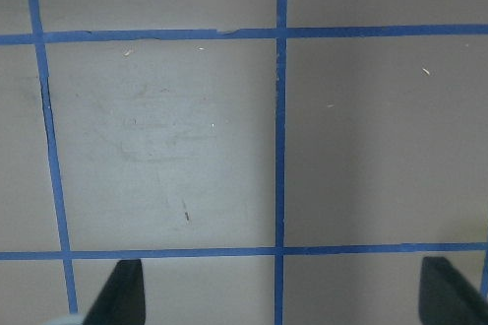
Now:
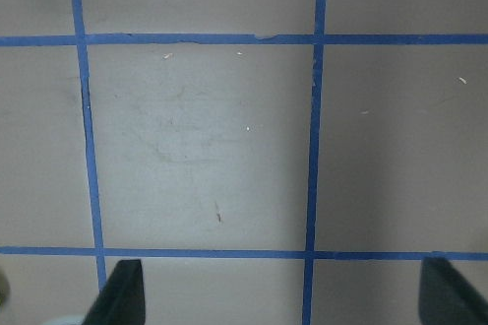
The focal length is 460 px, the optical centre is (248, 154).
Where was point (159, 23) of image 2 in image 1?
[119, 19]
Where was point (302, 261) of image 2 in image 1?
[272, 257]
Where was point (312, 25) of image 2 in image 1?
[274, 18]
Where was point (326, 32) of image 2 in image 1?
[288, 25]
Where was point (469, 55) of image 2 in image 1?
[431, 46]
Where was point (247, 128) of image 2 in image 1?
[212, 125]
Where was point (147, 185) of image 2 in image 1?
[112, 185]
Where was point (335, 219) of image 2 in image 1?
[305, 214]
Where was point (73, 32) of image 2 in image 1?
[30, 31]
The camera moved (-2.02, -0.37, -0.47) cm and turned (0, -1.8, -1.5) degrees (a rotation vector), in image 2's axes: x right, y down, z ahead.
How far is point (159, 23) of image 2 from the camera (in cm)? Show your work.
Same point in image 1: (119, 19)
Lens distortion: small
Corrected for the turn = (119, 19) rotated by (0, 1.8, 1.5) degrees = (138, 17)
Disparity in x = 138 - 159 = -21 px
Pixels from centre = 138 - 248 = -110 px
Depth = (focal length · move right - pixels from centre · move ahead) / disparity = (460 · (-2.02) - (-110) · (-0.47)) / (-21) = (-929.2 - 51.7) / (-21) = -980.9 / (-21) = 46.7 cm
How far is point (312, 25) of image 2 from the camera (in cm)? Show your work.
Same point in image 1: (274, 18)
Lens distortion: small
Corrected for the turn = (274, 18) rotated by (0, 1.8, 1.5) degrees = (292, 19)
Disparity in x = 292 - 312 = -20 px
Pixels from centre = 292 - 248 = 44 px
Depth = (focal length · move right - pixels from centre · move ahead) / disparity = (460 · (-2.02) - 44 · (-0.47)) / (-20) = (-929.2 - (-20.68)) / (-20) = -908.52 / (-20) = 45.4 cm
